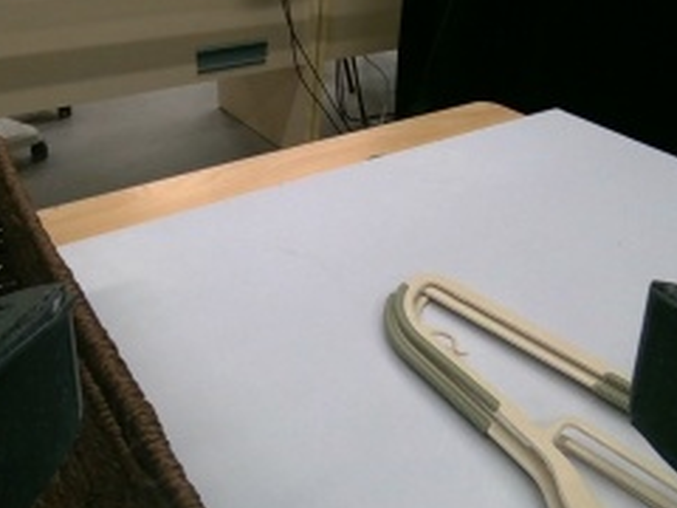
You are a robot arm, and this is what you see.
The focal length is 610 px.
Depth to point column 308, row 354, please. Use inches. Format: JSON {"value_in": 14.6}
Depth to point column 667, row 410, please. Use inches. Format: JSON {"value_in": 3.6}
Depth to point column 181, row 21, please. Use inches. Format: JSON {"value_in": 58.5}
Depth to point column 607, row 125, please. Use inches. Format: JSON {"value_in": 52.4}
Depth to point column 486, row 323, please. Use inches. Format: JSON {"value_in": 16.1}
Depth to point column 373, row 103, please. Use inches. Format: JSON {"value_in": 82.1}
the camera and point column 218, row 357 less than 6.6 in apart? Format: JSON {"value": false}
